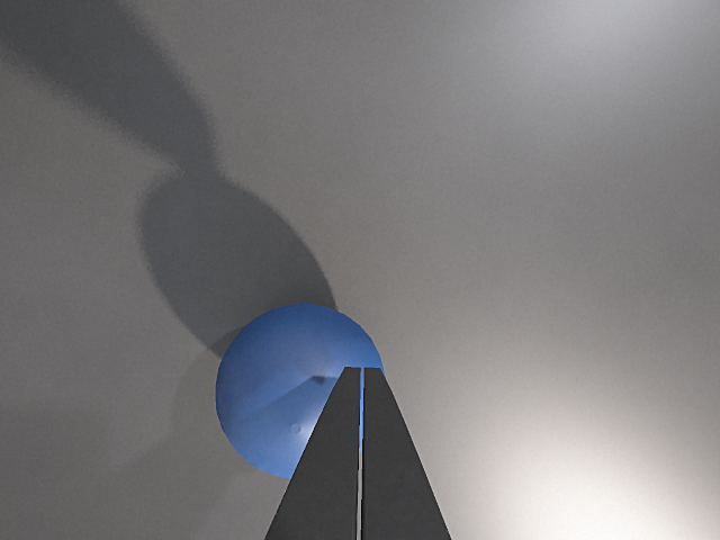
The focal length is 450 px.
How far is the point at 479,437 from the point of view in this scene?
14.5 cm

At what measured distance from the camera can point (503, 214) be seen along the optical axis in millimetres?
134

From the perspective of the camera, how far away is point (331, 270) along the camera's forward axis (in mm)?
134

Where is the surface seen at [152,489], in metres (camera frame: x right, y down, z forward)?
(-0.065, 0.068, 0.141)

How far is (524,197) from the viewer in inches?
5.27

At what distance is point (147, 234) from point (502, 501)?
0.139m

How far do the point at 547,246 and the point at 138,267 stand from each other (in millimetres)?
120

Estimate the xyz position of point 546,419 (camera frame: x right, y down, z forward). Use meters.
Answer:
(0.060, 0.048, 0.145)

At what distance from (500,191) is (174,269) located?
0.098 meters

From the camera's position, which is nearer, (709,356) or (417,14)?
(417,14)

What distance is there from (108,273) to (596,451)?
0.162 metres

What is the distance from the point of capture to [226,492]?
0.142m

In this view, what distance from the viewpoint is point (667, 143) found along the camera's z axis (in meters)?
0.134

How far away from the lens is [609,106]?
131mm

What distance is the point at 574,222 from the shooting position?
13.6 centimetres
